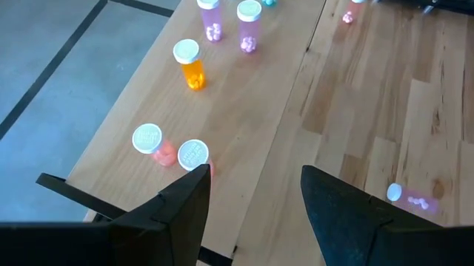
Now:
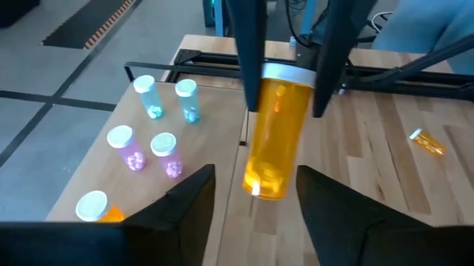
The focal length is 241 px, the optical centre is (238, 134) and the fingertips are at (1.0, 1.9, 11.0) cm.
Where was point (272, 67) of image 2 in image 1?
out of view
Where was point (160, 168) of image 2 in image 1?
[235, 41]
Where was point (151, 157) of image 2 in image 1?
[228, 31]
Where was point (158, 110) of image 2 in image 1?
out of view
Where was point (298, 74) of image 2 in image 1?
out of view
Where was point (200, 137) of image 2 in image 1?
[273, 22]
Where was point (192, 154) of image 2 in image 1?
[265, 35]
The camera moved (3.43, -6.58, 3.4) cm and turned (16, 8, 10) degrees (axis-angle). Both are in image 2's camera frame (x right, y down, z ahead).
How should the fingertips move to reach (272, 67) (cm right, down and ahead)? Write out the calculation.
Same point in image 1: out of view, so can't triangulate
Depth ~ 11.2 cm
Right of the camera = (x - centre x) * depth / focal length = (272 - 238) * 11.2 / 241 = 1.6 cm
Down from the camera = (y - centre y) * depth / focal length = (67 - 134) * 11.2 / 241 = -3.1 cm
Offset = (right, down, depth) - fingertips = (1.6, -3.1, 11.2) - (1.0, 1.9, 11.0) = (0.6, -5.0, 0.2) cm
Would the fingertips close on that exact spot? no
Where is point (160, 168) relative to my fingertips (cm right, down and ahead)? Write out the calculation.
Same point in image 1: (235, 41)
Lens distortion: small
Corrected for the turn = (235, 41) rotated by (-16, -8, -10) degrees = (193, 116)
Disparity in y = 116 - 168 = -52 px
Pixels from centre = 116 - 134 = -18 px
Depth = (focal length * move down - pixels from centre * move ahead) / disparity = (241 * (-6.58) - (-18) * 3.4) / (-52) = (-1585.78 - (-61.2)) / (-52) = -1524.58 / (-52) = 29.3 cm
Right of the camera = (x - centre x) * depth / focal length = (160 - 238) * 29.3 / 241 = -9.5 cm
Down from the camera = (y - centre y) * depth / focal length = (168 - 134) * 29.3 / 241 = 4.1 cm
Offset = (right, down, depth) - fingertips = (-9.5, 4.1, 29.3) - (1.0, 1.9, 11.0) = (-10.5, 2.2, 18.3) cm
Would the fingertips close on that exact spot? no
